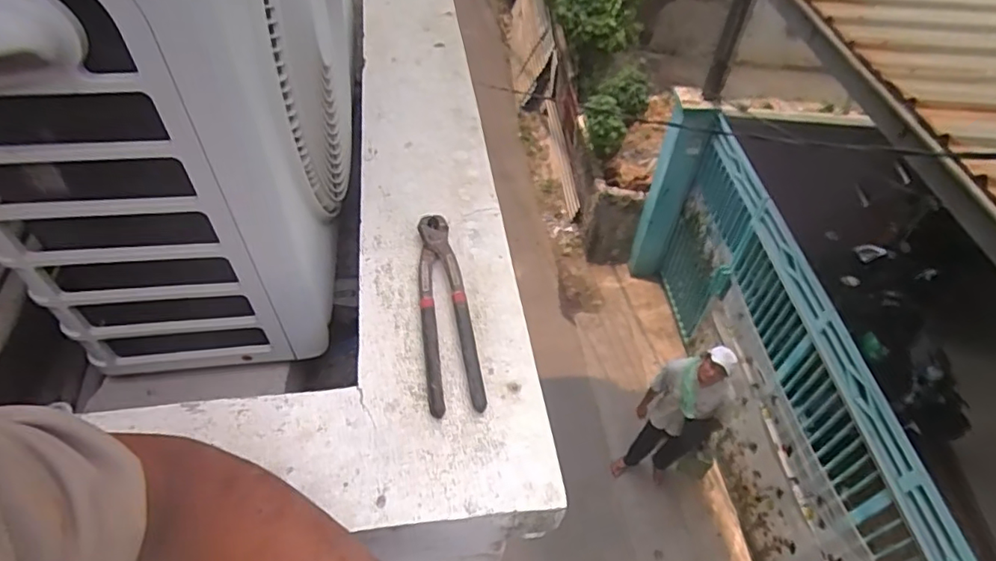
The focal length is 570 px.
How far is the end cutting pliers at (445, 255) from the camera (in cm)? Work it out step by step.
Edges: (421, 219), (444, 413)
Physical span parallel to the image plane ~ 18.2 cm
Span in pixels = sqrt((444 - 421)**2 + (413 - 219)**2) = 195 px
Distance = focal length * physical span / span in pixels = 570 * 18.2 / 195 = 53.2 cm
